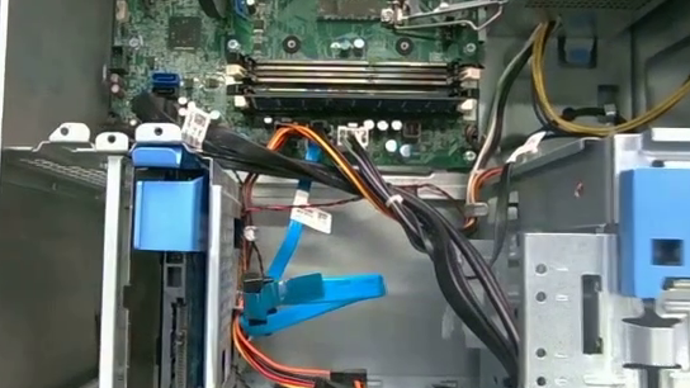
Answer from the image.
> If only the right half of the picture were kept, would the small square chip at (184, 28) be cropped out?
yes
> Is the horizontal gap from the small square chip at (184, 28) to the left edge bigger than half the image width?
no
